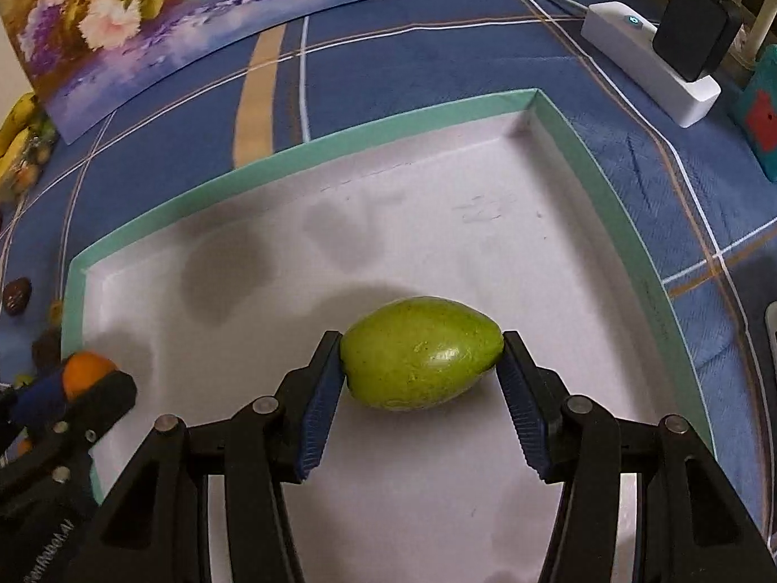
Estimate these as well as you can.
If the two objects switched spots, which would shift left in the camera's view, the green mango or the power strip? The power strip.
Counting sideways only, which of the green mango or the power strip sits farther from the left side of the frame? The power strip.
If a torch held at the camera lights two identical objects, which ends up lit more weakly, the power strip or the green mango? The power strip.
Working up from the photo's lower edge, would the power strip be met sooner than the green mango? No.
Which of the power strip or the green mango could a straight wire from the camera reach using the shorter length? The green mango.
